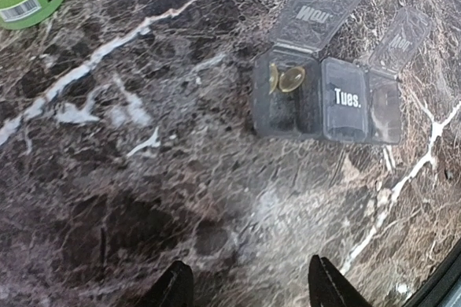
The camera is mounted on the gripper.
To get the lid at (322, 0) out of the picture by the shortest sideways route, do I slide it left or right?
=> right
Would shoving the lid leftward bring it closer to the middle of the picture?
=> yes
